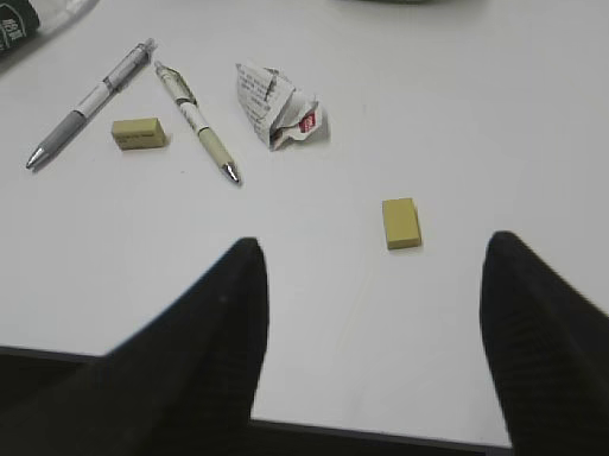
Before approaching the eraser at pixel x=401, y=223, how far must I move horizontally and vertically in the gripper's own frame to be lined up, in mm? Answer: 20 mm right, then 121 mm down
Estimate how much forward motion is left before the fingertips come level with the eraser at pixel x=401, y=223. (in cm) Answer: 22.4 cm
